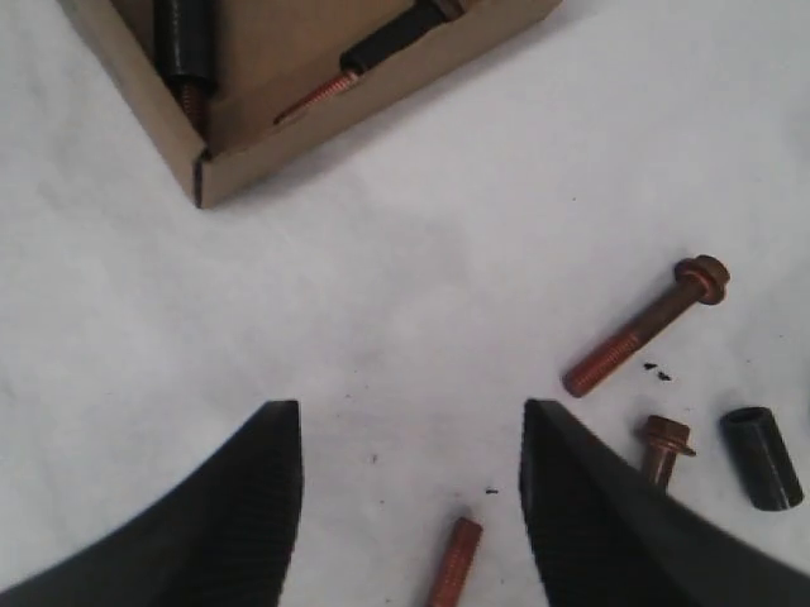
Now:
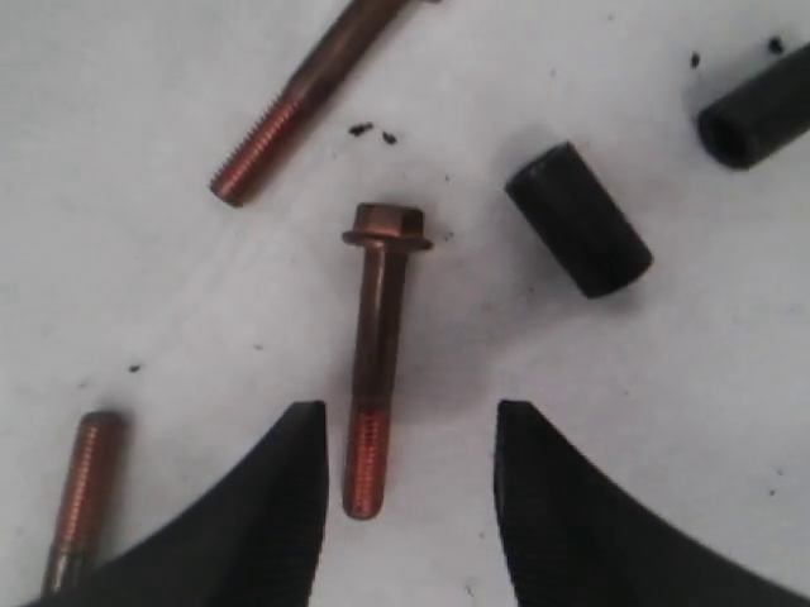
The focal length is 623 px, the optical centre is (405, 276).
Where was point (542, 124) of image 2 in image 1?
[739, 390]
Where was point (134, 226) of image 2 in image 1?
[513, 392]
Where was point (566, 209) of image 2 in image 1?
[767, 450]
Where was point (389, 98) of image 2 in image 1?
[664, 351]
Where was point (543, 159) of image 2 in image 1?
[754, 416]
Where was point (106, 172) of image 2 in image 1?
[506, 353]
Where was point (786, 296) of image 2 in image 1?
out of view
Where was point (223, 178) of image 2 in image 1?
[582, 378]
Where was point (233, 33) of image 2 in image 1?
[591, 290]
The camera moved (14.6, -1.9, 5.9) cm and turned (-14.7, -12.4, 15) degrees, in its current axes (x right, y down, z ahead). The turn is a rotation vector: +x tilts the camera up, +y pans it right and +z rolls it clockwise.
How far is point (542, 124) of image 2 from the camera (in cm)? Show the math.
In image 1: (739, 390)
Lens distortion: small
With the camera's turn undone = (739, 390) rotated by (14.7, 12.4, -15) degrees = (940, 110)
Disparity in x = 940 - 542 = 398 px
Pixels from centre = 940 - 405 = 535 px
Depth = (focal length · move right - pixels from centre · move ahead) / disparity = (623 · 14.6 - 535 · 5.9) / 398 = (9095.8 - 3156.5) / 398 = 5939.3 / 398 = 14.9 cm
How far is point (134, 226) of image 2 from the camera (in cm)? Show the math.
In image 1: (513, 392)
Lens distortion: small
With the camera's turn undone = (513, 392) rotated by (14.7, 12.4, -15) degrees = (664, 182)
Disparity in x = 664 - 134 = 530 px
Pixels from centre = 664 - 405 = 259 px
Depth = (focal length · move right - pixels from centre · move ahead) / disparity = (623 · 14.6 - 259 · 5.9) / 530 = (9095.8 - 1528.1) / 530 = 7567.7 / 530 = 14.3 cm
